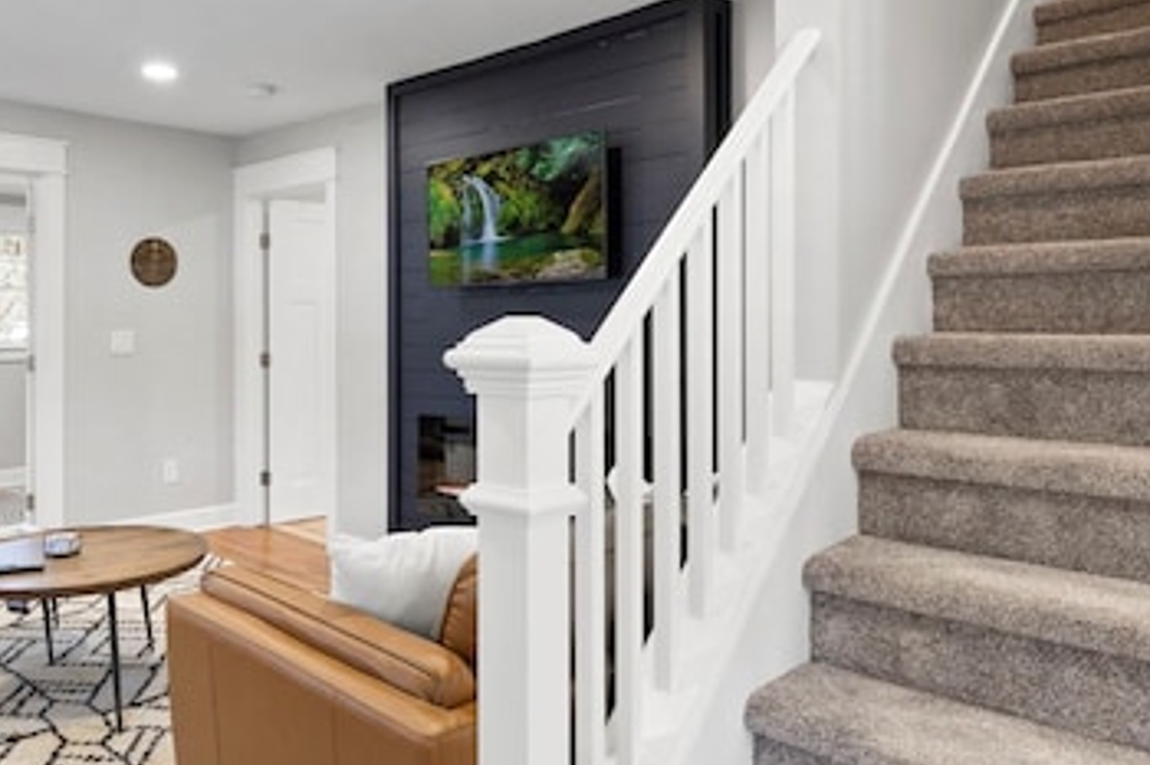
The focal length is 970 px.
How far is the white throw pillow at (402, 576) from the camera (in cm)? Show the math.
Opposite edges: (327, 551), (477, 551)
Physical size ≈ 27.7 cm
Size in pixels = 477 − 327 = 150 px
Distance = focal length × physical size ÷ size in pixels = 970 × 27.7 ÷ 150 = 179.1 cm
